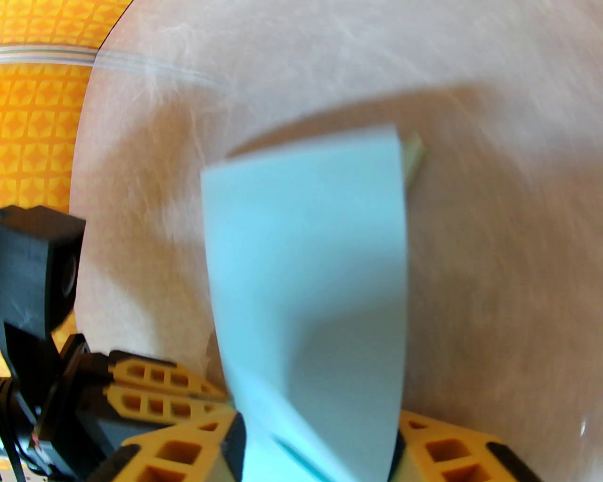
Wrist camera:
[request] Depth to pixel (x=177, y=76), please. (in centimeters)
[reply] 16.6
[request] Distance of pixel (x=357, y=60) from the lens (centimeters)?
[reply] 8.9
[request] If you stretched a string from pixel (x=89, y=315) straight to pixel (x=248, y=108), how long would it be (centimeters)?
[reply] 40.7
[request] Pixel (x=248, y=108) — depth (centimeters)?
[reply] 12.4
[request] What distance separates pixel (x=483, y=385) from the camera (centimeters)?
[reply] 7.2
